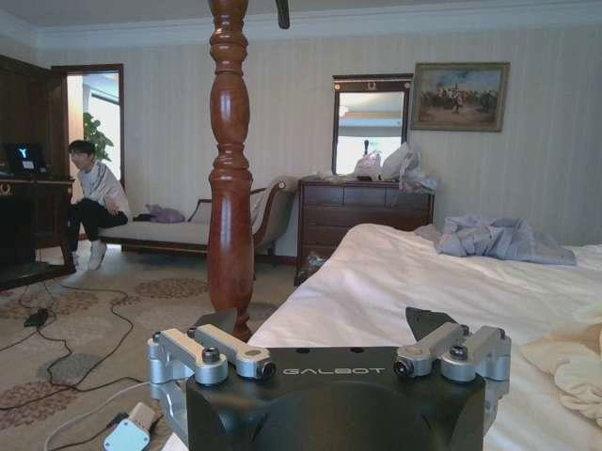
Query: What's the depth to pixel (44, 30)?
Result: Approximately 166.2 in.
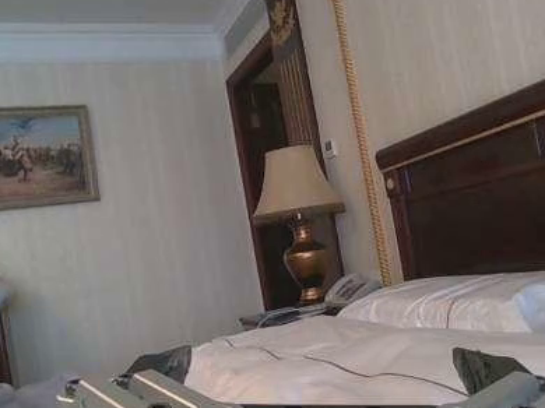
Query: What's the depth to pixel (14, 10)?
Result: Approximately 128.9 in.
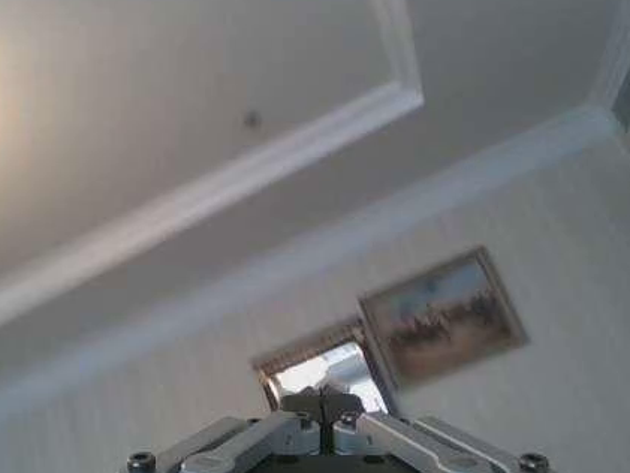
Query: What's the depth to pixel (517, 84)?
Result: Approximately 117.8 in.
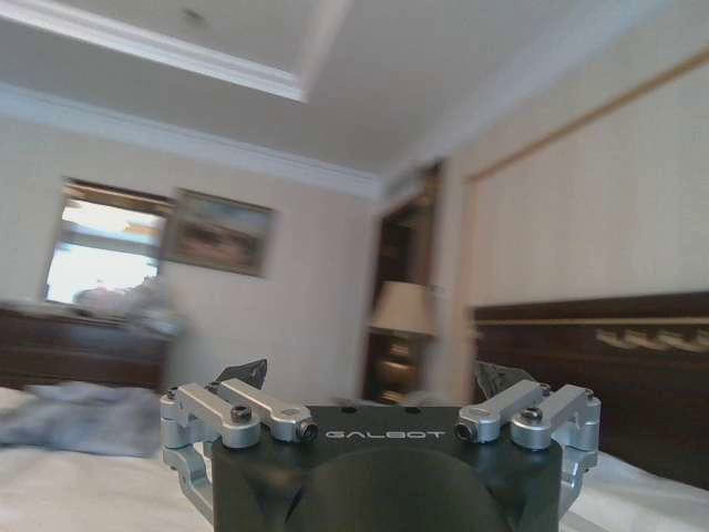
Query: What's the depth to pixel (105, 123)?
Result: Approximately 136.3 in.
